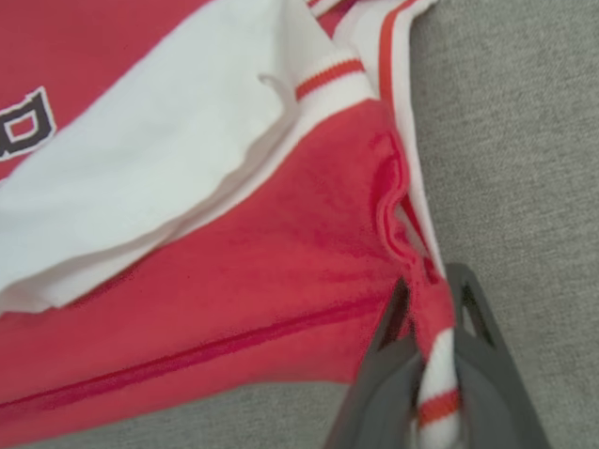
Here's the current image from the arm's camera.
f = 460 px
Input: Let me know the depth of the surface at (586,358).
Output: Looks like 103 millimeters.
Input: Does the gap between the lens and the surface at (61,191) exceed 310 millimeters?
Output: No
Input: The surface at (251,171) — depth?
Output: About 132 millimeters from the camera.
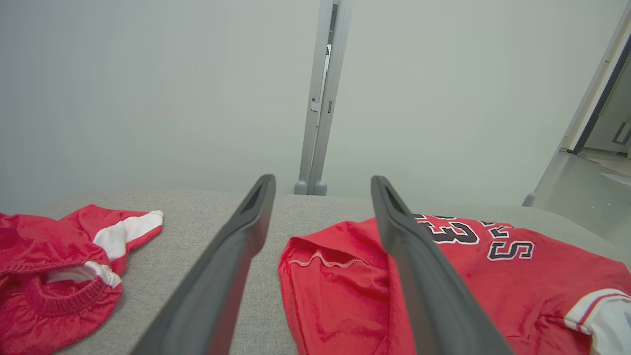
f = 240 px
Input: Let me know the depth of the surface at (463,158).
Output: Looks like 852 millimeters.
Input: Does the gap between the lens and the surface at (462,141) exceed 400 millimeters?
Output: Yes
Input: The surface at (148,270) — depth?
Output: About 247 millimeters from the camera.
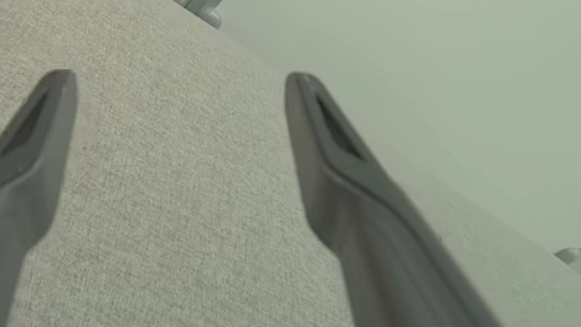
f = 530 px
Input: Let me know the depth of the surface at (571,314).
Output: Looks like 597 millimeters.
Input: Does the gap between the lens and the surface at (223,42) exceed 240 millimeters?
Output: Yes
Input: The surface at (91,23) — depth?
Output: About 307 millimeters from the camera.
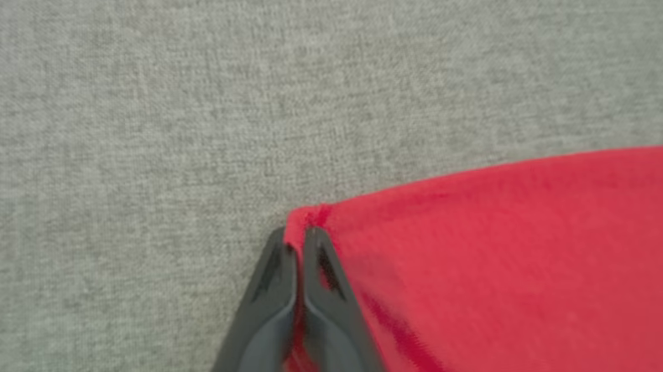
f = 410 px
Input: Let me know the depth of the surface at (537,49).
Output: Looks like 114 millimeters.
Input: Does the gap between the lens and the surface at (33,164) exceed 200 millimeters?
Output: No
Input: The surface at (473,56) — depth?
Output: About 111 millimeters from the camera.
